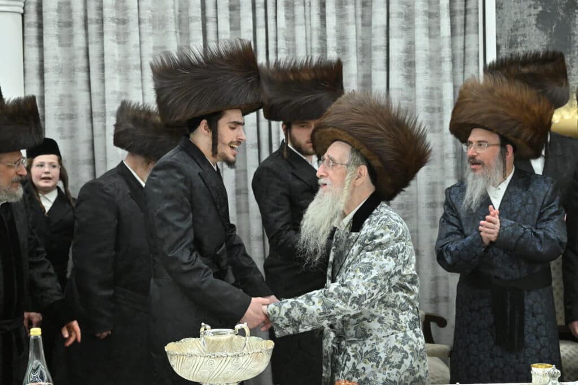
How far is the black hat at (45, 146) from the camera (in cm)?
465.0
